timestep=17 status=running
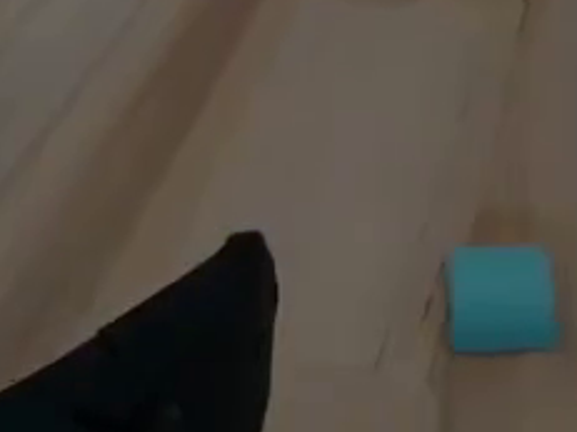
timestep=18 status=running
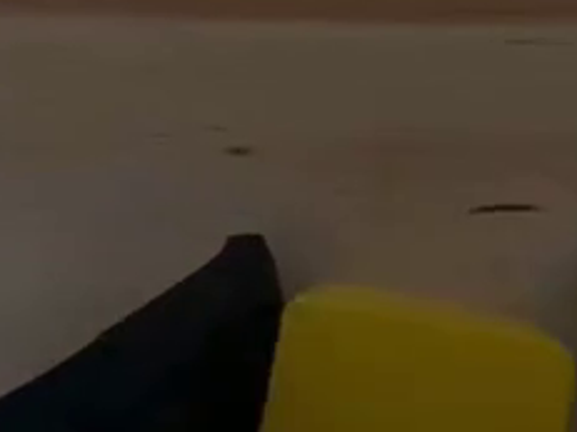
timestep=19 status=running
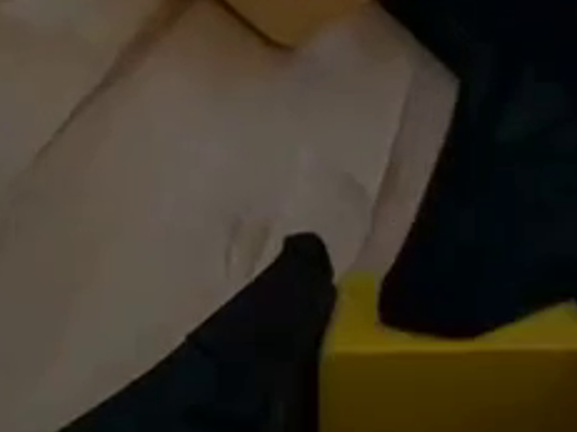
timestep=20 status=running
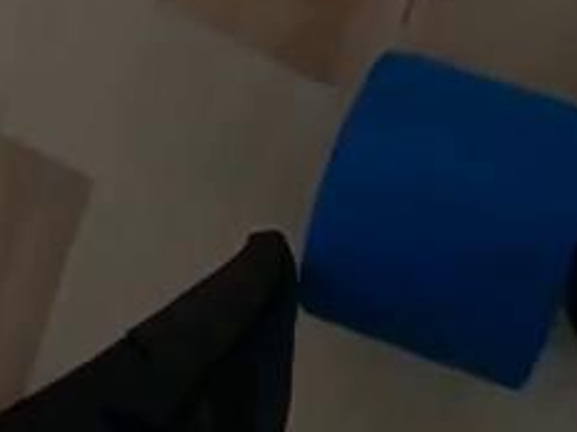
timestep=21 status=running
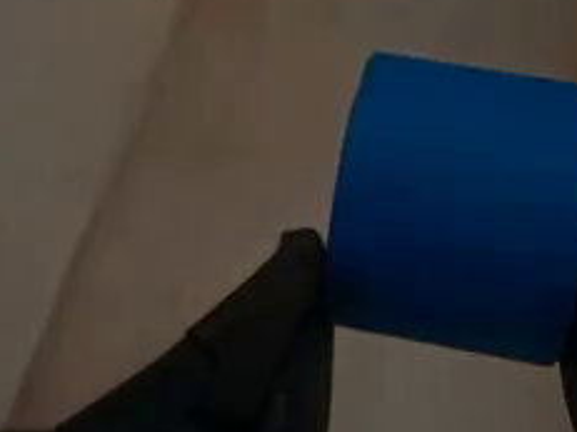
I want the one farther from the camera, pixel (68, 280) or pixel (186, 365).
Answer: pixel (68, 280)
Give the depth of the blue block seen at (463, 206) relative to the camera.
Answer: 8.9 centimeters
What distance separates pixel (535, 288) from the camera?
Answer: 9.0 centimeters
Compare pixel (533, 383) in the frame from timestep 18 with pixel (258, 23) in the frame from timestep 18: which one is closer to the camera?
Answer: pixel (533, 383) in the frame from timestep 18
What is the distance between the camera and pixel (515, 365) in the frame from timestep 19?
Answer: 7.7 centimeters
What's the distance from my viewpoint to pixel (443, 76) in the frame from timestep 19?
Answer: 51.9 centimeters
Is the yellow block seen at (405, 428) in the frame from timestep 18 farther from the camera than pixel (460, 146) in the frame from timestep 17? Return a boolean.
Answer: false
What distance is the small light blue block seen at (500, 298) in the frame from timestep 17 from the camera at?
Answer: 24.0 centimeters
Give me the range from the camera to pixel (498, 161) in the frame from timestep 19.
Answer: 10.1 centimeters
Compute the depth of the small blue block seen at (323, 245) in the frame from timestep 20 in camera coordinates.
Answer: 9.0 centimeters
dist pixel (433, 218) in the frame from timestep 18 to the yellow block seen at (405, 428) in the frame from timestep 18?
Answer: 3.0 centimeters
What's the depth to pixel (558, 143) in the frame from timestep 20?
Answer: 8.5 centimeters
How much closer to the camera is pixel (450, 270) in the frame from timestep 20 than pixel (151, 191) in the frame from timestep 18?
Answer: 2.4 centimeters
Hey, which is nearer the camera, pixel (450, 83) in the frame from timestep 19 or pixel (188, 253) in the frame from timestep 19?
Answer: pixel (188, 253) in the frame from timestep 19
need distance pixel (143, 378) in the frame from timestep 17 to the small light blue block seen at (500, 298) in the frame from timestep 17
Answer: 18.6 centimeters
